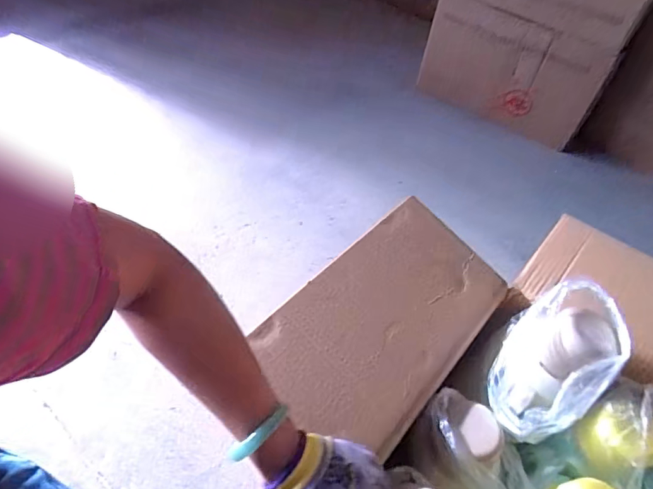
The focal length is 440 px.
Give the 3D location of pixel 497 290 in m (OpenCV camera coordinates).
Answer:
(0.253, 0.068, 0.652)

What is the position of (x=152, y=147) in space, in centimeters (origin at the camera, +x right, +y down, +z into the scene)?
(-67.6, -37.8, 171.3)

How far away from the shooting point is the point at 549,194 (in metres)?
1.16

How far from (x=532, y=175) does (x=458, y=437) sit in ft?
2.90

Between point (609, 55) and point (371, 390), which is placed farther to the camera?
point (609, 55)

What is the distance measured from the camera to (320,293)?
562 mm

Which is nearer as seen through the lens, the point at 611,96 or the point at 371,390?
the point at 371,390

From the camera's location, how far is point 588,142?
1404mm

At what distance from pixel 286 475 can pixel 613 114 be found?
1.42 m

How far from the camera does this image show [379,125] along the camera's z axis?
152.1cm

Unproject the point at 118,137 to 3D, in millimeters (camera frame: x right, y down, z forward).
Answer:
(-805, -413, 1705)

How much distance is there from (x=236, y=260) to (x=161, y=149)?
0.89m

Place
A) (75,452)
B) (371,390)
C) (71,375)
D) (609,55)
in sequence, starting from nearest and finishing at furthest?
(371,390), (75,452), (71,375), (609,55)

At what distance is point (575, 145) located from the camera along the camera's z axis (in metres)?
1.44

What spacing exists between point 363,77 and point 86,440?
4.768 feet

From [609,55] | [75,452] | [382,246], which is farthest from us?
[609,55]

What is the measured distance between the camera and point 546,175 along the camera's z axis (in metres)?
1.18

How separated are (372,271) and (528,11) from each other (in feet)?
3.95

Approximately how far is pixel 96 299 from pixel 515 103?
4.623 feet

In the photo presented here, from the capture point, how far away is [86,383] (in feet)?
2.72

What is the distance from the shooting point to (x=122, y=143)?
5.619 feet

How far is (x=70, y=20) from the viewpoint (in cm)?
161.0

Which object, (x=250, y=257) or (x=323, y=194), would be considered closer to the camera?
(x=250, y=257)
